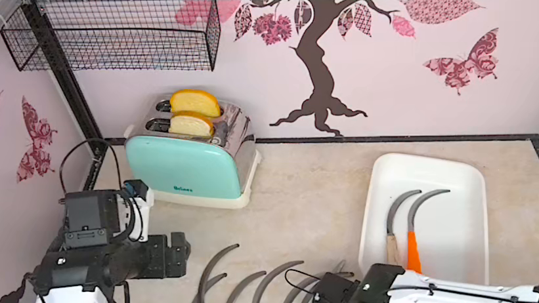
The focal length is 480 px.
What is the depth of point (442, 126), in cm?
127.9
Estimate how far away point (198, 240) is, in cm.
104.1
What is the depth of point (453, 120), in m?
1.253
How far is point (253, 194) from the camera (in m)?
1.117
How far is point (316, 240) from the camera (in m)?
1.048
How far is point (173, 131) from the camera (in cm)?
101.2
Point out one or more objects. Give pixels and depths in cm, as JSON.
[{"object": "mint green toaster", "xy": [217, 170], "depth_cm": 101.1}, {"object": "pale bread slice", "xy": [184, 126], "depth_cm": 99.9}, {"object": "yellow bread slice", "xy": [212, 109], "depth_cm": 103.5}]
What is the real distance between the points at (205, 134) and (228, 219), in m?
0.212
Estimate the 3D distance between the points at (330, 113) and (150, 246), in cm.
67.0
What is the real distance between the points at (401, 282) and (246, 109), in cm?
74.0
